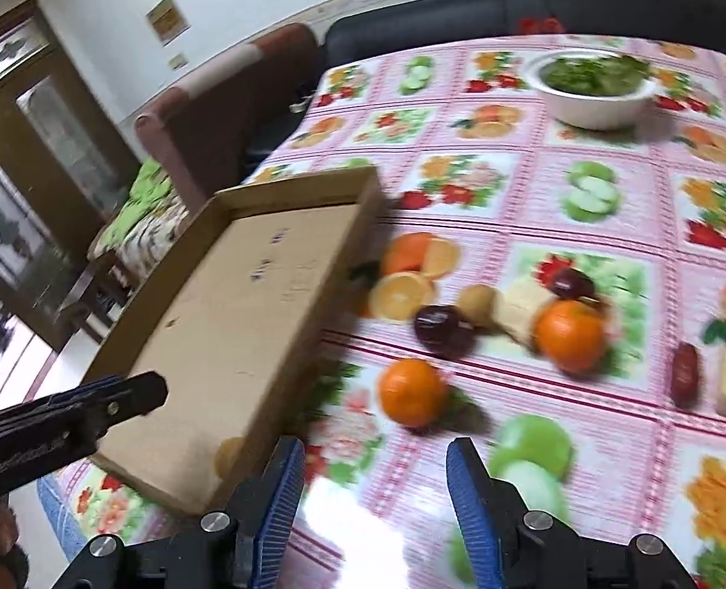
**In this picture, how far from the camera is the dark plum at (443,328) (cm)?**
about 20.6 centimetres

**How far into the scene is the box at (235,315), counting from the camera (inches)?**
about 12.0 inches

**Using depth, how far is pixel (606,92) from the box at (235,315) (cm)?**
about 40.9 centimetres

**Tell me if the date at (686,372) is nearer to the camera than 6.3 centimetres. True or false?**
false

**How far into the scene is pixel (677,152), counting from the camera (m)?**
about 0.265 metres

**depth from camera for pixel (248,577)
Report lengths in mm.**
about 56 millimetres

